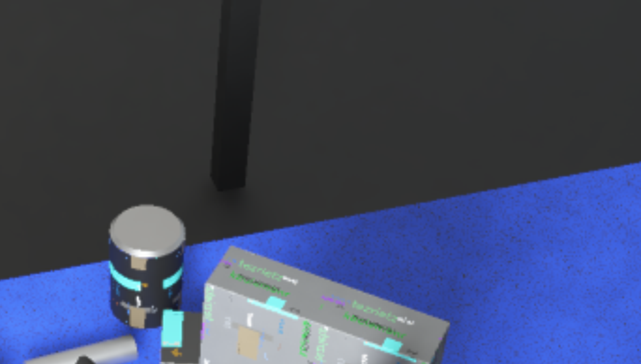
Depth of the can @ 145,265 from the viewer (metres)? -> 1.62 m
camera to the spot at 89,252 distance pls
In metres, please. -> 2.91 m
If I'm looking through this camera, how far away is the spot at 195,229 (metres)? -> 2.98 m
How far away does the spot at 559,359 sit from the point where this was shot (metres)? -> 1.71 m
